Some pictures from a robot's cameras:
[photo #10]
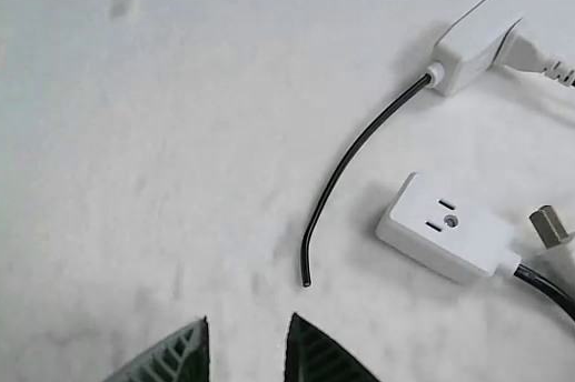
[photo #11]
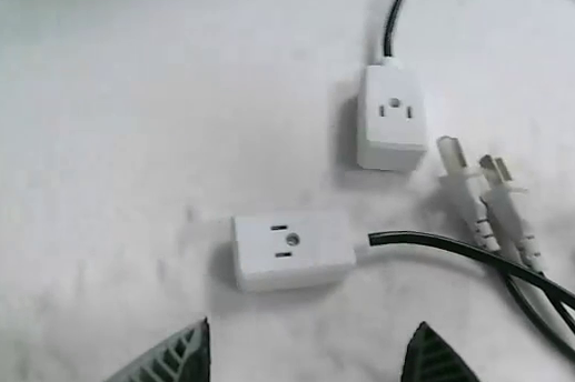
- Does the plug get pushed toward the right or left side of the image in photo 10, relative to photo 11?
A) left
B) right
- B) right
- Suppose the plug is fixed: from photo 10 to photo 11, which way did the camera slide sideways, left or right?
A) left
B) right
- B) right
